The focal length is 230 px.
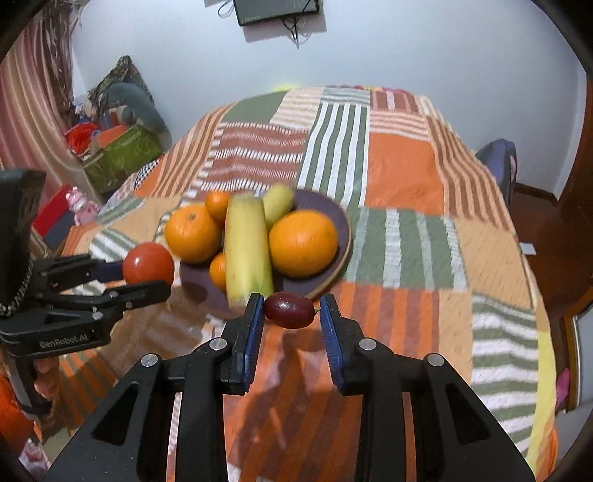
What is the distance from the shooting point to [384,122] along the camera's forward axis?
36.3 cm

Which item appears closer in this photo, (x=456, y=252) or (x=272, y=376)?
(x=272, y=376)

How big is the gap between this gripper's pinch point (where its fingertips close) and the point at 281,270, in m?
0.074

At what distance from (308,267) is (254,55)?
1234mm

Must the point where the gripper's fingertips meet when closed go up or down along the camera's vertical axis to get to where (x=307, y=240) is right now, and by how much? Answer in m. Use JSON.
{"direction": "up", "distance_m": 0.041}

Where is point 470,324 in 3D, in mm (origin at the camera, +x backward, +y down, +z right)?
(-141, 66, 153)

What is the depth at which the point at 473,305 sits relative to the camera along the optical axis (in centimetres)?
15.0

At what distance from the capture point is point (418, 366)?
64mm

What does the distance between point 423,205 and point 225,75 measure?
126.4 cm

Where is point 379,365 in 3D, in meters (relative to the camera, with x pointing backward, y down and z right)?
(-0.064, 0.039, 0.030)

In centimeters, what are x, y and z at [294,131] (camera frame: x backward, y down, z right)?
(-39.5, -21.6, 1.0)

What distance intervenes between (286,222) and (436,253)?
0.500ft

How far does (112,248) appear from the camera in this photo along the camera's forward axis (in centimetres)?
29.5

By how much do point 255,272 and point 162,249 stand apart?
0.078 metres

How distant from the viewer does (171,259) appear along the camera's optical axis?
0.167 meters

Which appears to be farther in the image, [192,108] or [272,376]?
[192,108]

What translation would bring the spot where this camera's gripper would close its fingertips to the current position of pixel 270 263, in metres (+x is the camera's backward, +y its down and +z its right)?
(-0.053, -0.023, -0.017)

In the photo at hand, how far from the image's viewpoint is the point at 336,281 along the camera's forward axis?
20.0cm

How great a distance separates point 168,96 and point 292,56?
829mm

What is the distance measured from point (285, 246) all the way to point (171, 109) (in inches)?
60.72

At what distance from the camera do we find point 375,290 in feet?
0.618

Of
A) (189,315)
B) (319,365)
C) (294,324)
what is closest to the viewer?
(294,324)

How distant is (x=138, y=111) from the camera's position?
1.046 meters

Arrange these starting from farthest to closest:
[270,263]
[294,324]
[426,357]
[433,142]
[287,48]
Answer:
[287,48]
[433,142]
[270,263]
[294,324]
[426,357]

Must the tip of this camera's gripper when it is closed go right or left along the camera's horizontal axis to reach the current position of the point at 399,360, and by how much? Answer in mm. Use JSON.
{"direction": "right", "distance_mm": 38}

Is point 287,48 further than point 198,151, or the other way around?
point 287,48

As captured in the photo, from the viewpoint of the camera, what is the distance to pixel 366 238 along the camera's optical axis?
0.761 ft
